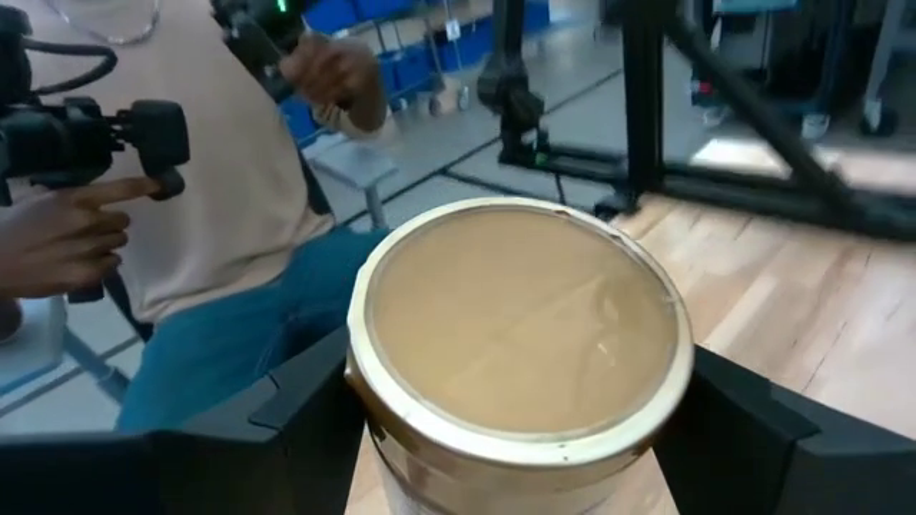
To pick up the lid at (520, 331), how wide is it across? (Unit: cm)
5.7
